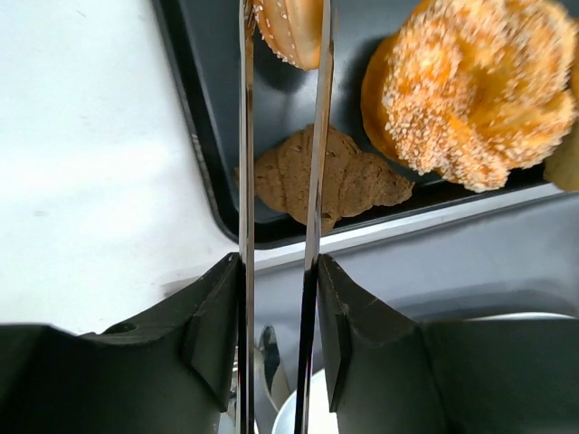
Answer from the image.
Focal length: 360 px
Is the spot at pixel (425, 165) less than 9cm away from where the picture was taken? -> no
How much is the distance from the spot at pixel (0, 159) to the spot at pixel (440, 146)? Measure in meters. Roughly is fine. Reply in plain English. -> The distance from the spot at pixel (0, 159) to the spot at pixel (440, 146) is 0.31m.
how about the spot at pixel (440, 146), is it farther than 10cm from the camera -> yes
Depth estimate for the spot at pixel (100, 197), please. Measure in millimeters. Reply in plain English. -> Along the camera's viewing axis, the spot at pixel (100, 197) is 275mm out.
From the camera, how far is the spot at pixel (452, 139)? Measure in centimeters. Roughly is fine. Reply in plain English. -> The camera is separated from the spot at pixel (452, 139) by 21cm.
